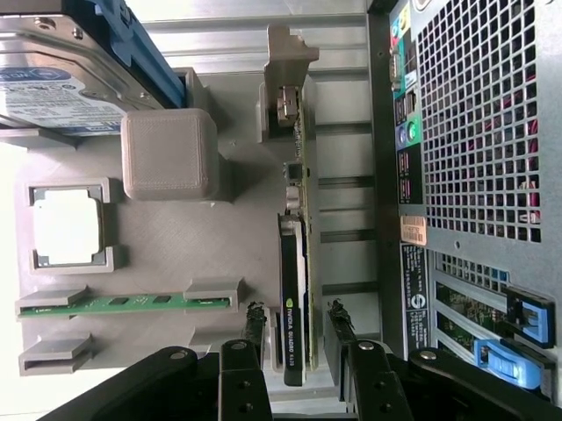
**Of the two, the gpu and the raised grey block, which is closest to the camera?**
the raised grey block

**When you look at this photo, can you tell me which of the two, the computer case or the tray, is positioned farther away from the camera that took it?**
the tray

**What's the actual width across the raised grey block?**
3 cm

